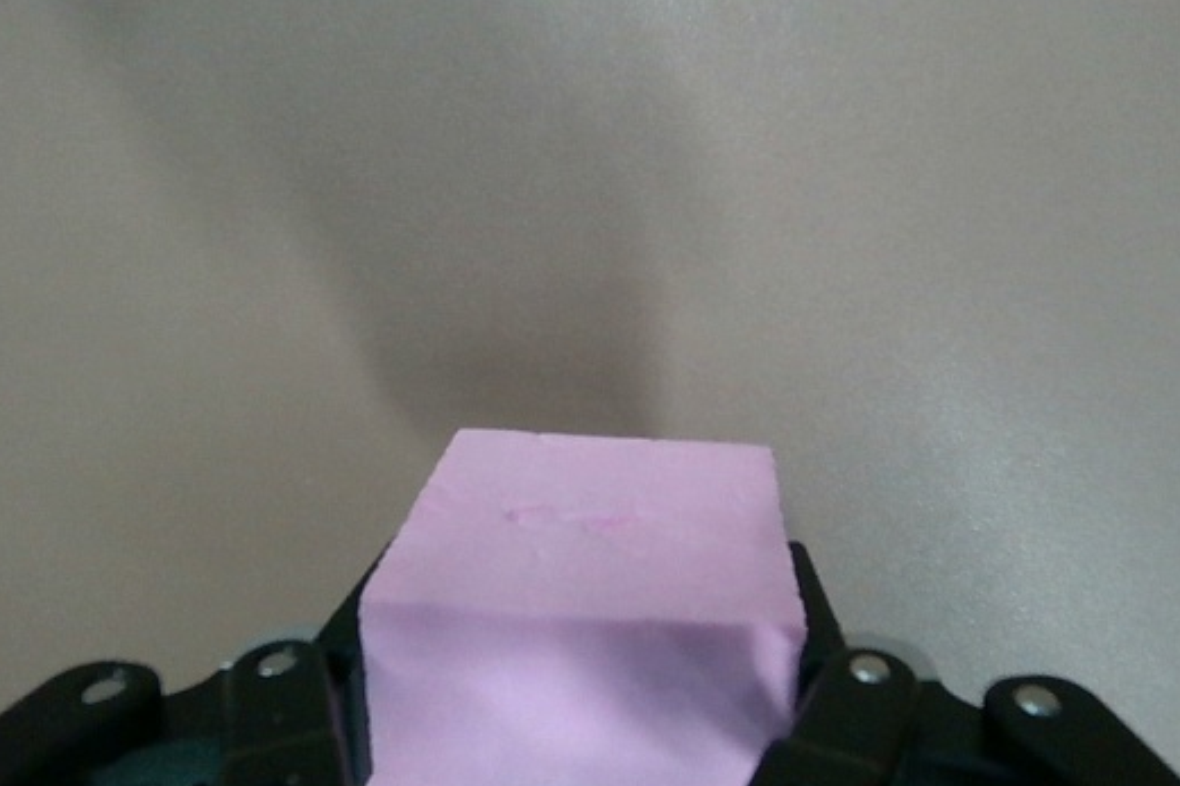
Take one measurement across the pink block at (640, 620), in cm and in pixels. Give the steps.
Actual size ≈ 5.9 cm
Edges: (361, 620), (802, 620)
Apparent size = 802 − 361 = 441 px
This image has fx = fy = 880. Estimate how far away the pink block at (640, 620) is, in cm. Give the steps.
Depth = focal length × actual size / apparent size = 880 × 5.9 / 441 = 11.8 cm
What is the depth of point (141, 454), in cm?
25.6
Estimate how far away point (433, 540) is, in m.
0.131
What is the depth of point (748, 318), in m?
0.238
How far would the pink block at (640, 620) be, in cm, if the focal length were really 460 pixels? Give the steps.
Depth = focal length × actual size / apparent size = 460 × 5.9 / 441 = 6.2 cm
